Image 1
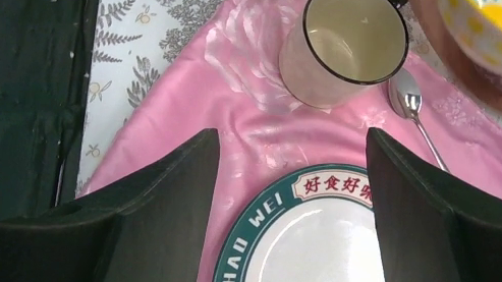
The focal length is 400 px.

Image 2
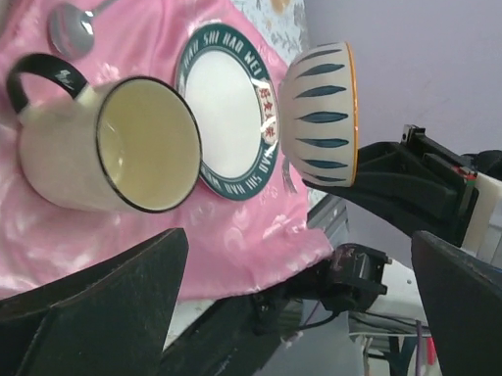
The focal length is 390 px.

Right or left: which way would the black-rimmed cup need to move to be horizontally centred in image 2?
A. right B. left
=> A.
